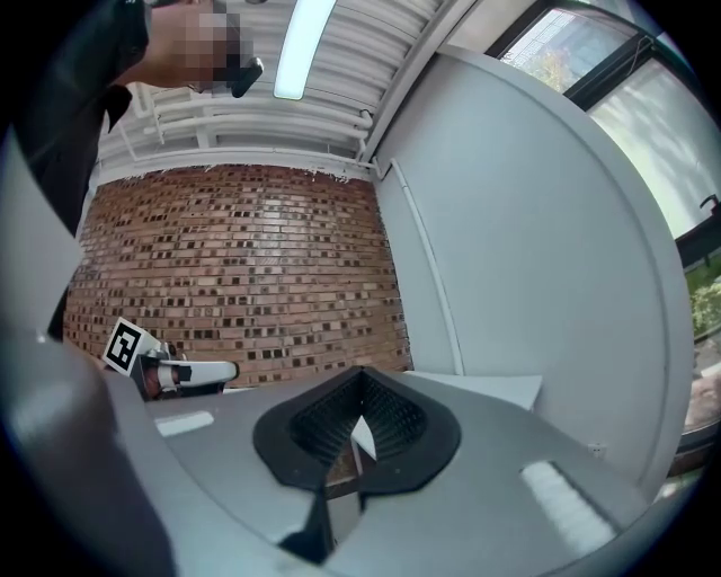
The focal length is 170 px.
From where the picture was taken, the spot at 361,317 is about 1.1 m away.
Seen from the camera, the spot at 297,176 lies at a depth of 1.3 m.
In this image, the depth of the spot at 353,189 is roughly 1.5 m.
